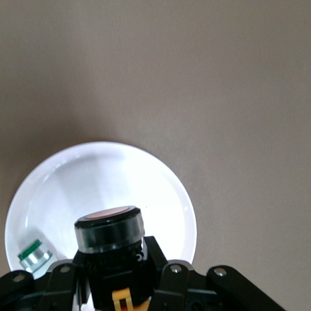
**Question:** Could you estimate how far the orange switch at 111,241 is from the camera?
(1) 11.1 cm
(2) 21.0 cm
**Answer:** (1) 11.1 cm

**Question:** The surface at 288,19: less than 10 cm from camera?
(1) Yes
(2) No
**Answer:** (2) No

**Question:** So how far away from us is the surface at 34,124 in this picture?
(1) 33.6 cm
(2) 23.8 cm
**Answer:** (2) 23.8 cm

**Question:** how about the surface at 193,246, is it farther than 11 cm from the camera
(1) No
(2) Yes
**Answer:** (2) Yes

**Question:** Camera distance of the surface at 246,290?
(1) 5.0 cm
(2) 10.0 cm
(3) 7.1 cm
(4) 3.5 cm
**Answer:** (2) 10.0 cm

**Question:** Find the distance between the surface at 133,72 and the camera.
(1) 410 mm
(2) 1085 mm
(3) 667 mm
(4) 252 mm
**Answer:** (4) 252 mm

